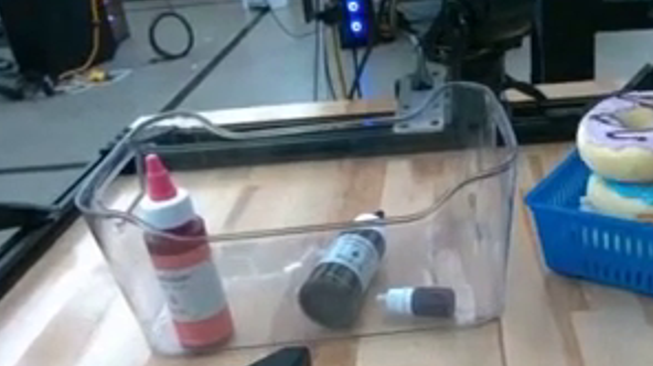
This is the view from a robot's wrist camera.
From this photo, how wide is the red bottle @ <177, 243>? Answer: approx. 3.4 cm
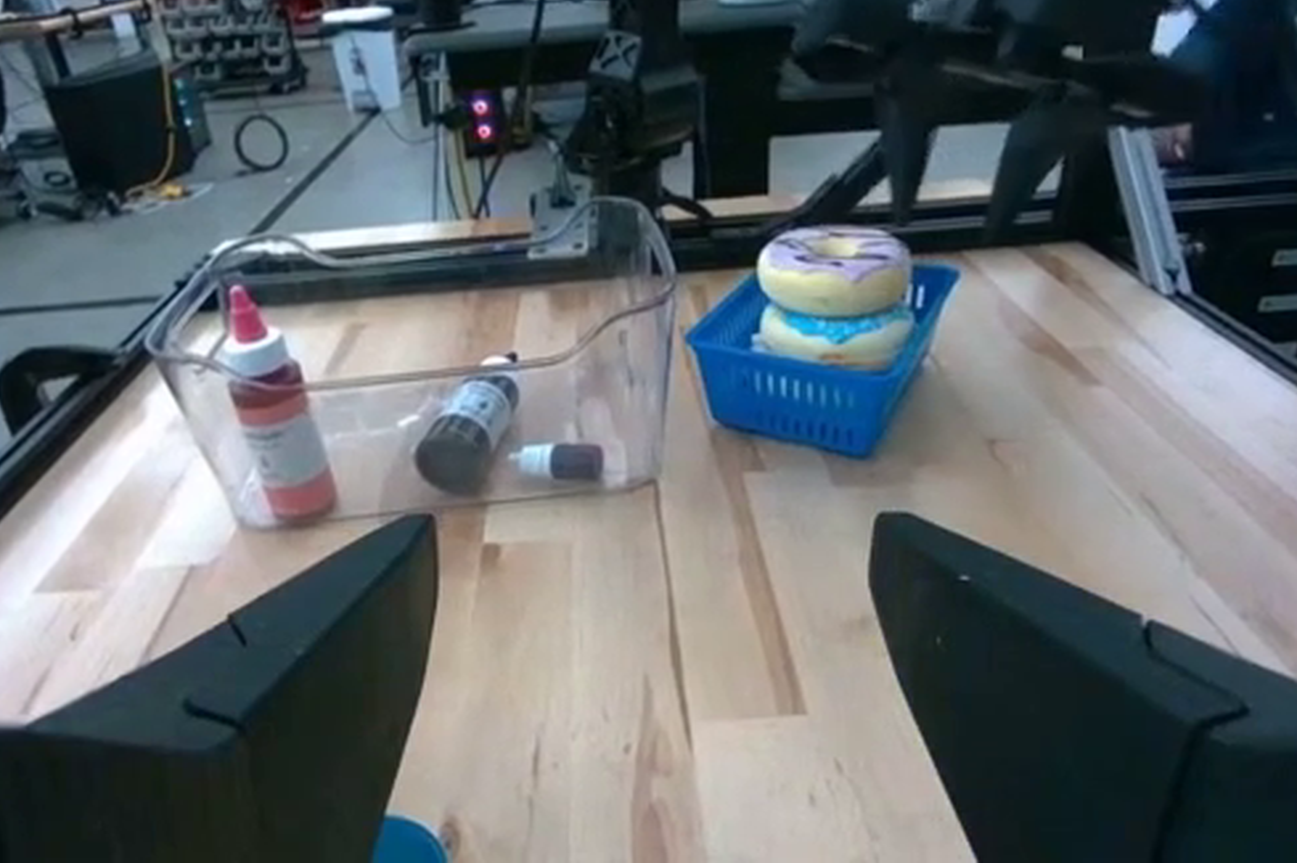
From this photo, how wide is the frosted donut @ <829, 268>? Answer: approx. 7.8 cm
